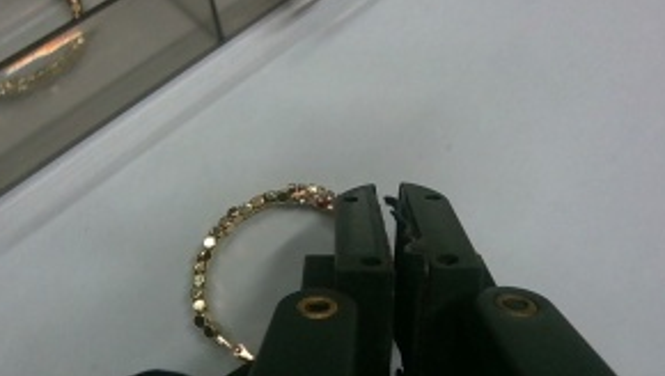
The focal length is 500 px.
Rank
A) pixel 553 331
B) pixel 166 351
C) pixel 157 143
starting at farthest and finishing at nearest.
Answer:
pixel 157 143 > pixel 166 351 > pixel 553 331

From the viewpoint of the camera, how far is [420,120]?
13.2 cm

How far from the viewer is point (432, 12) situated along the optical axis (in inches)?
5.88

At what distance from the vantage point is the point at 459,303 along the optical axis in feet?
0.243

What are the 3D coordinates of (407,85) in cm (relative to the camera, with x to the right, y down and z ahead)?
(2.0, -2.8, 13.7)

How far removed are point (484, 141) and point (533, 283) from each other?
39 millimetres

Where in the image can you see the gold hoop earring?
(246,248)

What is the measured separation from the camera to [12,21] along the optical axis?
145 millimetres

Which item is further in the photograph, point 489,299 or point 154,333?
point 154,333

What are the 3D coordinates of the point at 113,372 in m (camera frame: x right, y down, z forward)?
(-0.046, 0.039, 0.104)

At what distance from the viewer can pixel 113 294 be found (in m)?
0.111

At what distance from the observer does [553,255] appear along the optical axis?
4.55 inches

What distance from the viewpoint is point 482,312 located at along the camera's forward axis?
0.225 ft

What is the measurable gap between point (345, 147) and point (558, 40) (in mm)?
72

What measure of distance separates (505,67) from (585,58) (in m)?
0.024

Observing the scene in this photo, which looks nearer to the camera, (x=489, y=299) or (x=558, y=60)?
(x=489, y=299)

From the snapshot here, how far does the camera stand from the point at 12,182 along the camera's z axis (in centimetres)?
12.1

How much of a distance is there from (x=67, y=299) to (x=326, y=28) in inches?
3.85
